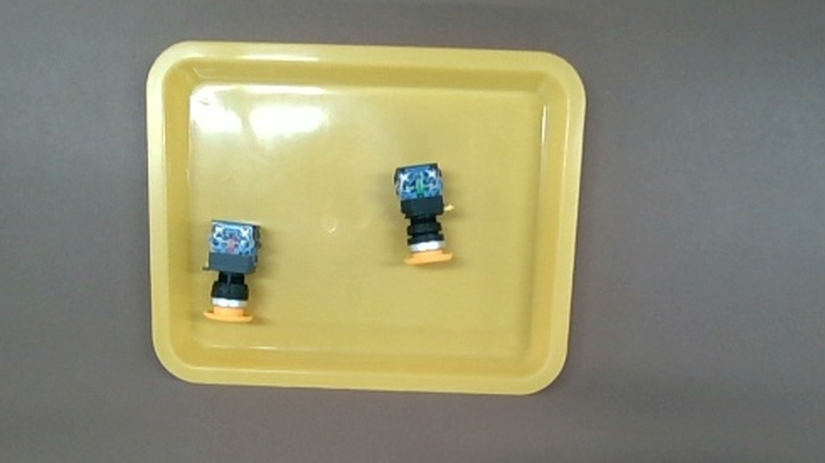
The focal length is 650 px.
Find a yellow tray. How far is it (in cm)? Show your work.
Location: (287, 138)
Edge pixels: (150, 210), (574, 224)
Apparent span = √((574 - 150)² + (224 - 210)²) = 424 px
Real span ≈ 33.2 cm
Depth = focal length · real span / apparent span = 650 · 33.2 / 424 = 50.9 cm
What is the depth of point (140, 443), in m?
0.568
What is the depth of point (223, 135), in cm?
52.7
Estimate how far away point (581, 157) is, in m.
0.524
